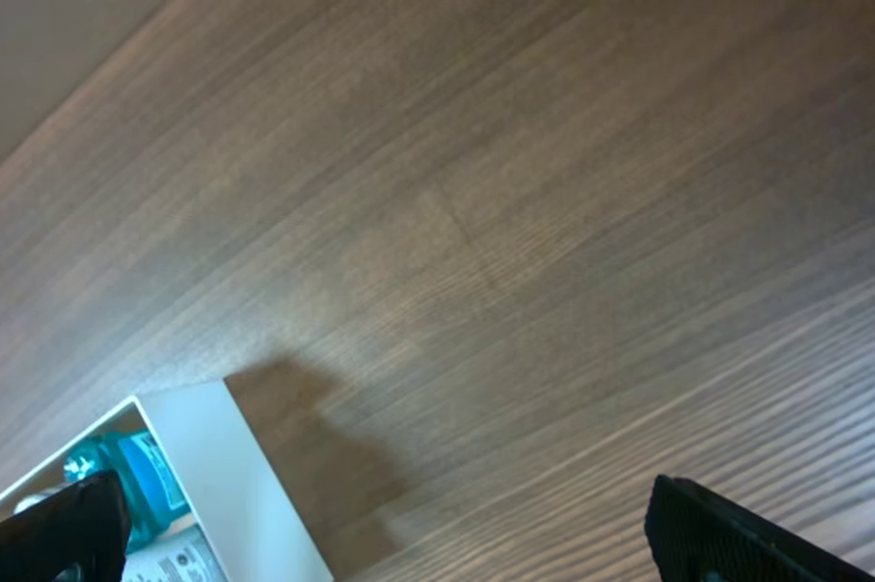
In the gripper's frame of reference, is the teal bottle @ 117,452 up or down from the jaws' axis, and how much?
down by 16.3 cm

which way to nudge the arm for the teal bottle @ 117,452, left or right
left

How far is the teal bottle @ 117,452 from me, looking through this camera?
34.7 cm

